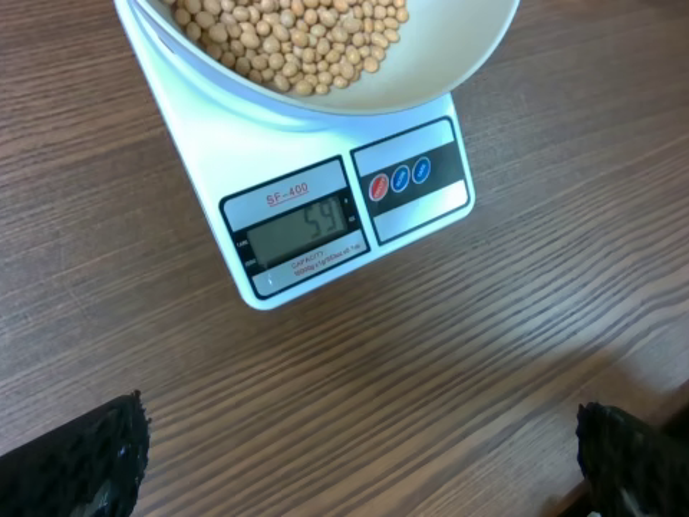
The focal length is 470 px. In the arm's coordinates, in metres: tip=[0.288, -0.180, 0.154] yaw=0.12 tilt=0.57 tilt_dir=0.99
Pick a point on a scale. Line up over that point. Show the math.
Scale: pixel (323, 191)
Spot straight below the gripper: (251, 313)
Error right in the image ≈ 0.034 m
Error up in the image ≈ 0.065 m
Image right, in the arm's axes = (cos(yaw), sin(yaw)) = (cos(0.12), sin(0.12)) = (0.993, 0.120)
Image up, in the arm's axes = (-sin(yaw), cos(yaw)) = (-0.120, 0.993)
Move = error right × image right + error up × image up = 0.034 × (0.993, 0.120) + 0.065 × (-0.120, 0.993) = (0.026, 0.069) m
New position = tip + move = (0.288, -0.180) + (0.026, 0.069) = (0.314, -0.111) m
Length of the move = √(0.026² + 0.069²) = 0.074 m
Already lined up (within 0.02 m)? 0.074 ≥ 0.02, so no
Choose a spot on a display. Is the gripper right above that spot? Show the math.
Display: pixel (289, 236)
Spot straight below the gripper: (251, 313)
Error right in the image ≈ 0.016 m
Error up in the image ≈ 0.041 m
Image right, in the arm's axes = (cos(yaw), sin(yaw)) = (cos(0.12), sin(0.12)) = (0.993, 0.120)
Image up, in the arm's axes = (-sin(yaw), cos(yaw)) = (-0.120, 0.993)
Move = error right × image right + error up × image up = 0.016 × (0.993, 0.120) + 0.041 × (-0.120, 0.993) = (0.011, 0.043) m
New position = tip + move = (0.288, -0.180) + (0.011, 0.043) = (0.299, -0.137) m
Length of the move = √(0.011² + 0.043²) = 0.044 m
Lined up (within 0.02 m)? 0.044 ≥ 0.02, so no
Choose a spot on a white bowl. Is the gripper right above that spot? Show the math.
White bowl: pixel (454, 29)
Spot straight below the gripper: (251, 313)
Error right in the image ≈ 0.076 m
Error up in the image ≈ 0.133 m
Image right, in the arm's axes = (cos(yaw), sin(yaw)) = (cos(0.12), sin(0.12)) = (0.993, 0.120)
Image up, in the arm's axes = (-sin(yaw), cos(yaw)) = (-0.120, 0.993)
Move = error right × image right + error up × image up = 0.076 × (0.993, 0.120) + 0.133 × (-0.120, 0.993) = (0.060, 0.141) m
New position = tip + move = (0.288, -0.180) + (0.060, 0.141) = (0.348, -0.039) m
Length of the move = √(0.060² + 0.141²) = 0.153 m
Lined up (within 0.02 m)? 0.153 ≥ 0.02, so no
